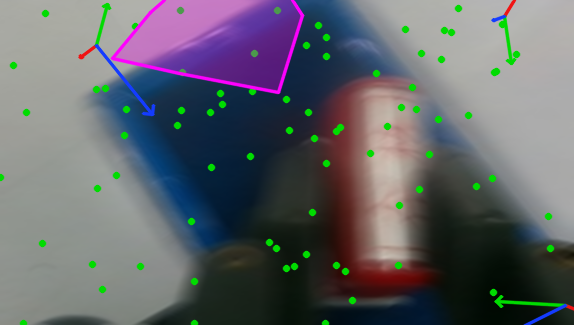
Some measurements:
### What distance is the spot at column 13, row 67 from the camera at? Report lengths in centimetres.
16.2

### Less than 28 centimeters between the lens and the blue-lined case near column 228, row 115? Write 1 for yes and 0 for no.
1

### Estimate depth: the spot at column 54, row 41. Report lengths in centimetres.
16.5

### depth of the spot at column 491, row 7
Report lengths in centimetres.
17.9

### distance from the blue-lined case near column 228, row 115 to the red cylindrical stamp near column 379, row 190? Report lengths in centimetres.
6.7

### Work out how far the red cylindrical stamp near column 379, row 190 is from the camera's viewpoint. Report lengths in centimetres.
9.0

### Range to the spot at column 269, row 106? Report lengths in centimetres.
14.5

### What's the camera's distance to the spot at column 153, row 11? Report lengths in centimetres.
17.1

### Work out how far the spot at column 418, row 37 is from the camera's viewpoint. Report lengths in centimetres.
17.3

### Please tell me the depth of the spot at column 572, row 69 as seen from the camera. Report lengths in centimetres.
17.3

